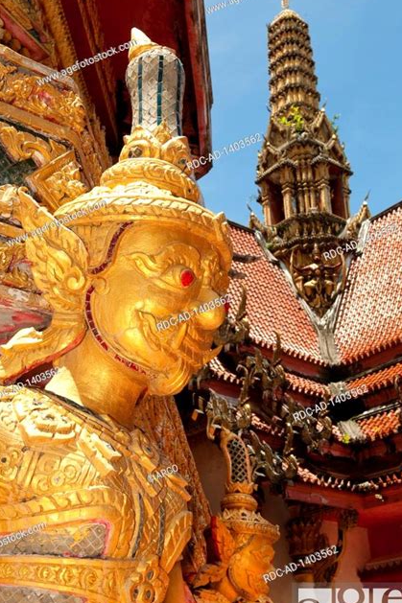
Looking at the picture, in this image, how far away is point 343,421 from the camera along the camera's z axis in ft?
31.5

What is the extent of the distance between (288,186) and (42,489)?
14.7 m

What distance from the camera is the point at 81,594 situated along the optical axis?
65.7 inches

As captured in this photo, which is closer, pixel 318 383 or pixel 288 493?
pixel 288 493

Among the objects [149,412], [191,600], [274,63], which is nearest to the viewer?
[191,600]

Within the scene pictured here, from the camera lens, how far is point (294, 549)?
776 cm

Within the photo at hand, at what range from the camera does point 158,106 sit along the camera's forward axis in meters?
2.52

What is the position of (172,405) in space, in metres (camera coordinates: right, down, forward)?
(-0.14, 0.49, 3.12)

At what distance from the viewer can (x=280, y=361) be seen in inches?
357

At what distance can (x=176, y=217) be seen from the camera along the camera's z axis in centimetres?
200

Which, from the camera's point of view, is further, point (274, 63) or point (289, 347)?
point (274, 63)

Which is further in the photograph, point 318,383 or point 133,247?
point 318,383

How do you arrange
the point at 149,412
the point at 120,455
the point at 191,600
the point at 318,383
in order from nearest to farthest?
the point at 120,455
the point at 191,600
the point at 149,412
the point at 318,383

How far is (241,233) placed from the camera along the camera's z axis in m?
13.4

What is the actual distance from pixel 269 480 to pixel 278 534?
3.75m

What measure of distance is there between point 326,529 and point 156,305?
288 inches

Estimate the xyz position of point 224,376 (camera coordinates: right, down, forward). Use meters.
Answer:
(0.27, 0.89, 7.86)

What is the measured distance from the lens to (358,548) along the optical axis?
891 cm

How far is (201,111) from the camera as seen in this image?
13.6 ft

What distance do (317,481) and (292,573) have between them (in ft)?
4.19

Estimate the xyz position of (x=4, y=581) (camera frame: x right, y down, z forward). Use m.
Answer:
(-0.51, 0.73, 1.71)

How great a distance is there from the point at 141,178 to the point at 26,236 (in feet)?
1.35

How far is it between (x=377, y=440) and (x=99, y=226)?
287 inches
